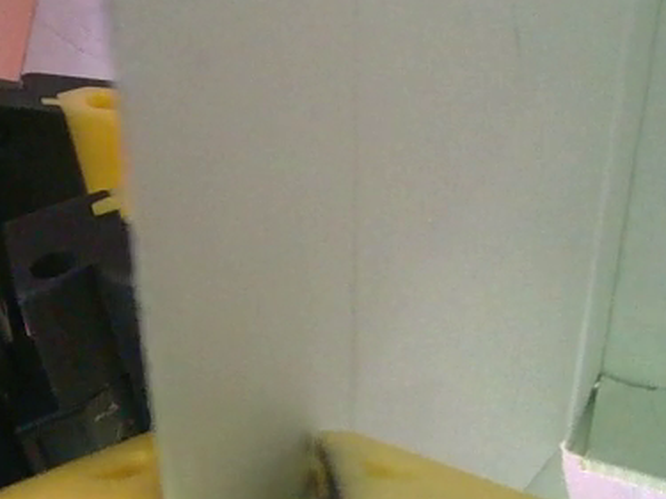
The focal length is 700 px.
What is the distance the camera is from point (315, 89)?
0.07m

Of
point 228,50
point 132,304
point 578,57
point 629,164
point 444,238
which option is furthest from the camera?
point 629,164

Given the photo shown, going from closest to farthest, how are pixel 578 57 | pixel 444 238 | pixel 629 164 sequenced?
pixel 444 238, pixel 578 57, pixel 629 164

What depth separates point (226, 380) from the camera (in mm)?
71

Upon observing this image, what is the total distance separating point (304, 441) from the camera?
0.286 feet

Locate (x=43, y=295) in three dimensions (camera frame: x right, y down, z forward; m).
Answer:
(-0.036, 0.006, 0.084)

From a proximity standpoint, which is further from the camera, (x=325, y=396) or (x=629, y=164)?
(x=629, y=164)

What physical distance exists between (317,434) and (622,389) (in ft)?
0.50

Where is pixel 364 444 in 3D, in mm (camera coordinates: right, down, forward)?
(4, 24, 87)

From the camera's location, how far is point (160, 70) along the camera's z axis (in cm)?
5.6

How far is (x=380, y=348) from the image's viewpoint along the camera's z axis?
100 mm

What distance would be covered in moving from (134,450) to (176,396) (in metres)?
0.02

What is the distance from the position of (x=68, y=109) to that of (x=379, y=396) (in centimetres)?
8.2

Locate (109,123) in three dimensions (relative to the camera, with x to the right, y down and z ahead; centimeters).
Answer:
(-4.5, -2.5, 13.5)

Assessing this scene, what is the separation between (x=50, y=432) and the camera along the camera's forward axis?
0.09m

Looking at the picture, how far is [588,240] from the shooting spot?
7.08 inches

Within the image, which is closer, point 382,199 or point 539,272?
point 382,199

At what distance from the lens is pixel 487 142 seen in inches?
4.68

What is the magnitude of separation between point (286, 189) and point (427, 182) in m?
0.04

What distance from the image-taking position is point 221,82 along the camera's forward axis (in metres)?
0.06

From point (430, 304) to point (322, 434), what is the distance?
0.03 meters

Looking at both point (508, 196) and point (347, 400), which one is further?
point (508, 196)
